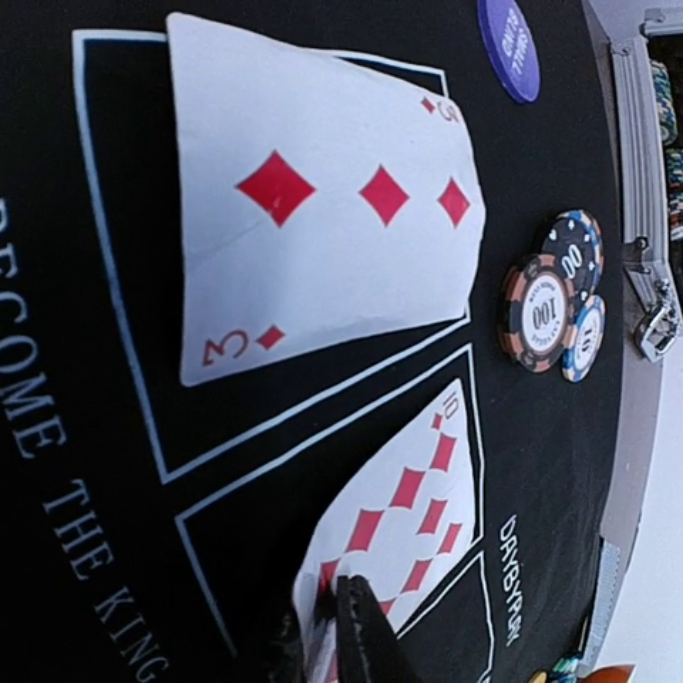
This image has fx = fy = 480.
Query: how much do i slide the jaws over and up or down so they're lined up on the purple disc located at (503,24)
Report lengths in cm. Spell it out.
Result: Six centimetres right, then thirteen centimetres up.
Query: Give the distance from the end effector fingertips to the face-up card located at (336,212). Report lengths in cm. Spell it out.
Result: Eight centimetres.
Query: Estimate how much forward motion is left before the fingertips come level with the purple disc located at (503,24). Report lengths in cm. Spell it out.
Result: Ten centimetres.
